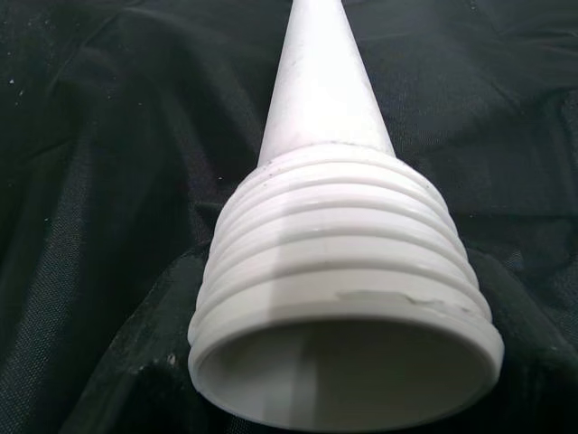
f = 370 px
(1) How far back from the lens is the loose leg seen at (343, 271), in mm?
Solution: 51 mm, roughly.
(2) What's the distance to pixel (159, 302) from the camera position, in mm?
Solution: 65 mm from the camera.
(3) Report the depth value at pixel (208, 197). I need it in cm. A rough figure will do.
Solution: Somewhere near 12 cm.
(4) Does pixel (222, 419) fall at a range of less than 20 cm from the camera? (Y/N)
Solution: Y
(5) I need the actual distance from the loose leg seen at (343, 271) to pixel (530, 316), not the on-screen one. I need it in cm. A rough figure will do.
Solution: About 3 cm apart.
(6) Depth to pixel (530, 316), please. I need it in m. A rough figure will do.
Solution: Maybe 0.06 m.
